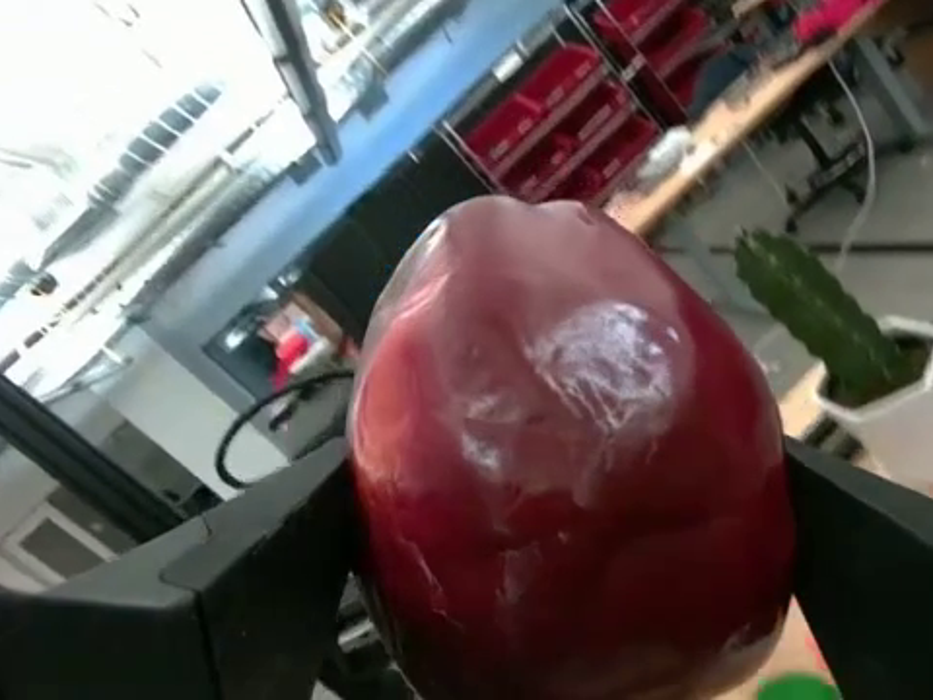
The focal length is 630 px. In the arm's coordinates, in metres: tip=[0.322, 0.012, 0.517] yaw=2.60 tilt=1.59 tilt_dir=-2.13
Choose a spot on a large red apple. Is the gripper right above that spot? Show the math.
Large red apple: at (572, 467)
Where the gripper would land: (556, 460)
Offset right in the picture ≈ 0.011 m
Offset up in the picture ≈ -0.032 m
Picture right, in the arm's axes = (cos(yaw), sin(yaw)) = (cos(2.60), sin(2.60)) = (-0.857, 0.516)
Picture up, in the arm's axes = (-sin(yaw), cos(yaw)) = (-0.516, -0.857)
Move = offset right × picture right + offset up × picture up = 0.011 × (-0.857, 0.516) + (-0.032) × (-0.516, -0.857) = (0.007, 0.033) m
New position = tip + move = (0.322, 0.012) + (0.007, 0.033) = (0.329, 0.045) m
Length of the move = √(0.007² + 0.033²) = 0.034 m
Lined up (within 0.02 m)? 0.034 ≥ 0.02, so no
